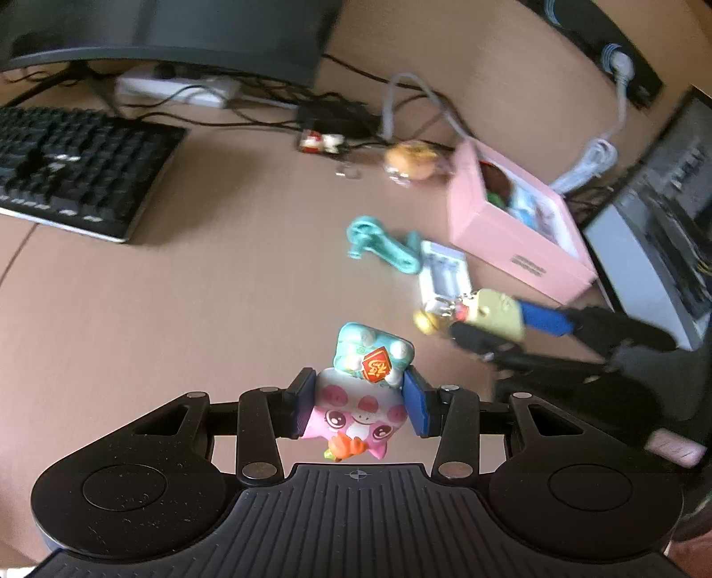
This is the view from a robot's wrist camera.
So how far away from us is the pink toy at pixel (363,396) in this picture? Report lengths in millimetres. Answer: The distance from the camera to the pink toy at pixel (363,396) is 132 mm.
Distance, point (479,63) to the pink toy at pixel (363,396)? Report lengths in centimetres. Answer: distance from point (479,63) to the pink toy at pixel (363,396) is roughly 47.2 cm
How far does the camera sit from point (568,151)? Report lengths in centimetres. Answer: The camera sees point (568,151) at a depth of 46.5 cm.
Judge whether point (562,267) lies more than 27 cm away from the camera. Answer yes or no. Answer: Yes.
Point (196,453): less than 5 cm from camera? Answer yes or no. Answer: No.
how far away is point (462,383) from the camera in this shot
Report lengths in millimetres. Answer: The camera sees point (462,383) at a depth of 254 mm.
